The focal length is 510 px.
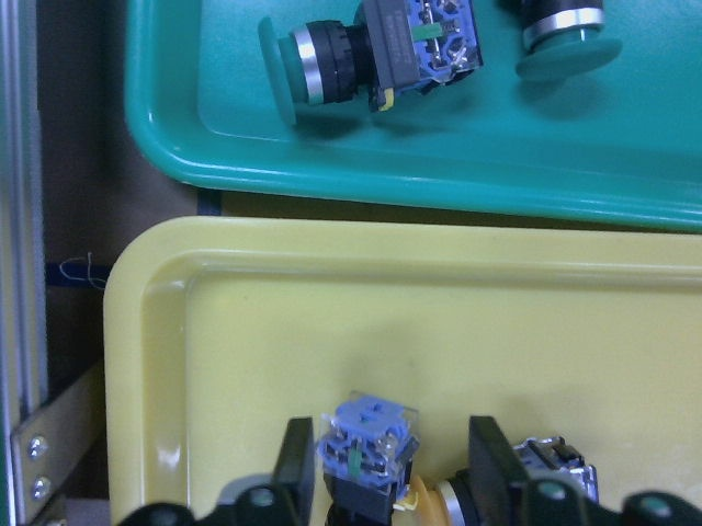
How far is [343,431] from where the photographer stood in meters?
0.192

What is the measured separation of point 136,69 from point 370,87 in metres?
0.086

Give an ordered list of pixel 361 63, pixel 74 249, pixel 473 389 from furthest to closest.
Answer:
1. pixel 473 389
2. pixel 74 249
3. pixel 361 63

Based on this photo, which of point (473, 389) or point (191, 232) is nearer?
point (191, 232)

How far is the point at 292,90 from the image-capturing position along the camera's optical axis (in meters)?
0.186

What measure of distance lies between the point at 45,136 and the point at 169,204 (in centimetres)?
5.2

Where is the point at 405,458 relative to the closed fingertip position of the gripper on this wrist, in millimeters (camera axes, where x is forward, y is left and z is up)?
(36, -8, -18)

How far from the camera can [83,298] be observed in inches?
8.64

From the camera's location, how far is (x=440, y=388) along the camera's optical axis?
0.771 ft

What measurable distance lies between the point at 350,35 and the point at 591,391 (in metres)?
0.191

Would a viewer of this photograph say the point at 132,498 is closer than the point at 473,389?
Yes

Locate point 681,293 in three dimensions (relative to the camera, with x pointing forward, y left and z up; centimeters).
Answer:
(23.5, -15.2, -1.4)

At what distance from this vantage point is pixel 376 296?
0.743 ft

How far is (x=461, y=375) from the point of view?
9.24 inches

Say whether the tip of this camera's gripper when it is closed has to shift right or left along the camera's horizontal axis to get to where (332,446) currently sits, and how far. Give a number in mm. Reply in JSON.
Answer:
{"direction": "left", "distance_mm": 19}

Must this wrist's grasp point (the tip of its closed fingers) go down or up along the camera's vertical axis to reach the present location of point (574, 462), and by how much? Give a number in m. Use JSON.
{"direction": "down", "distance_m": 0.030}

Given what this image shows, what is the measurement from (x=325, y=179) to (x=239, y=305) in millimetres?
70

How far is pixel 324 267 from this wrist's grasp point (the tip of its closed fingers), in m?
0.074

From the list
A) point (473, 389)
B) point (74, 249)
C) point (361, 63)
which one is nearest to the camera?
point (361, 63)

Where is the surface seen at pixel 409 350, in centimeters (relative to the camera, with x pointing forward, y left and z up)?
(23.1, -2.6, -4.0)

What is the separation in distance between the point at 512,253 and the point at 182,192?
13.8 centimetres

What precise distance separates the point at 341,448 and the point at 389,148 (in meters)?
0.123

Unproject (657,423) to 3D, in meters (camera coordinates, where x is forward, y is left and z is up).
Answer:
(0.245, -0.147, -0.077)

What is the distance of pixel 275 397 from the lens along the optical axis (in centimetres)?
23.1

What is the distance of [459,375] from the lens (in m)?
0.235

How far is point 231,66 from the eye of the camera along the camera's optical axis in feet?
0.684
